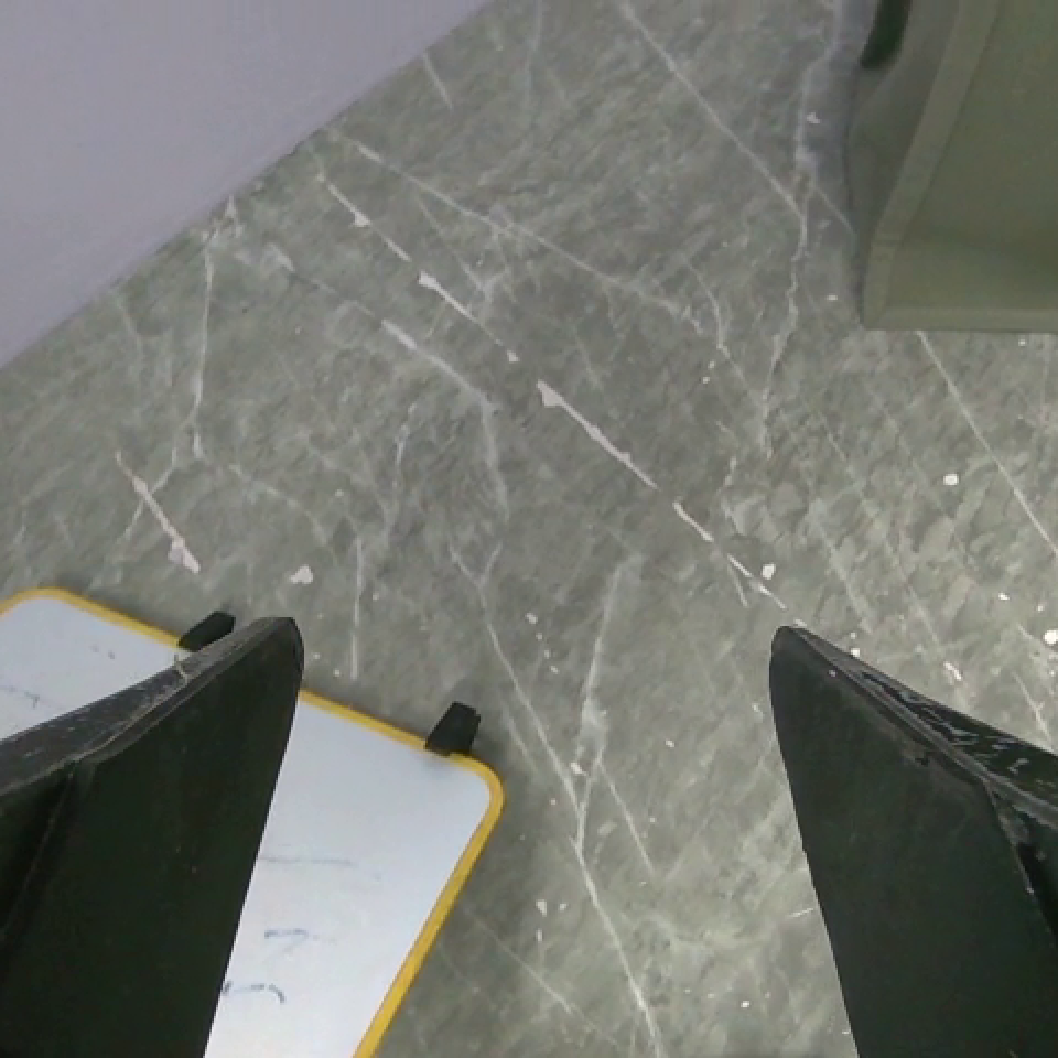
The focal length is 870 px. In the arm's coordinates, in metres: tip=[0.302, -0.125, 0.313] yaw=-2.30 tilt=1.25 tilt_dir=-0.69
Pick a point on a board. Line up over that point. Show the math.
Board: pixel (378, 821)
Going straight down, the gripper lands at: (625, 798)
Error right in the picture ≈ -0.109 m
Error up in the picture ≈ -0.014 m
Picture right, in the arm's axes = (cos(yaw), sin(yaw)) = (cos(-2.30), sin(-2.30)) = (-0.666, -0.746)
Picture up, in the arm's axes = (-sin(yaw), cos(yaw)) = (0.746, -0.666)
Move = error right × picture right + error up × picture up = -0.109 × (-0.666, -0.746) + (-0.014) × (0.746, -0.666) = (0.062, 0.091) m
Goal = tip + move = (0.302, -0.125) + (0.062, 0.091) = (0.364, -0.034) m
Length of the move = √(0.062² + 0.091²) = 0.110 m
Lined up already (within 0.02 m)? 0.110 ≥ 0.02, so no
